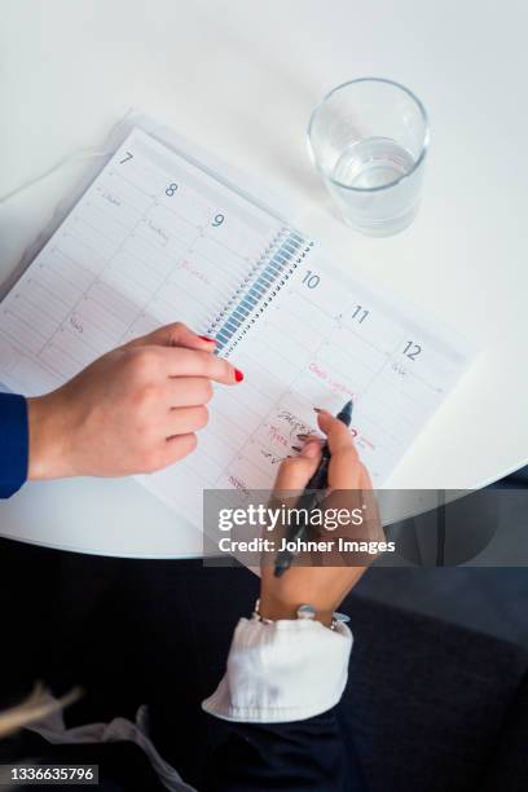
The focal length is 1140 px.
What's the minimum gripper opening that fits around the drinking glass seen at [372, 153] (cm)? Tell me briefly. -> Roughly 7.7cm.
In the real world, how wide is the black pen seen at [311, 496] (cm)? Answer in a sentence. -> It's about 1.0cm across.
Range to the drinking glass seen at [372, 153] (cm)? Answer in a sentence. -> The camera is 77.7cm from the drinking glass seen at [372, 153].
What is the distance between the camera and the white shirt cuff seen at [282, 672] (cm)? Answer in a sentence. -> Its depth is about 71.5cm.
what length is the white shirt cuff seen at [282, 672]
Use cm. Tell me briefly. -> Roughly 10.1cm at its longest.
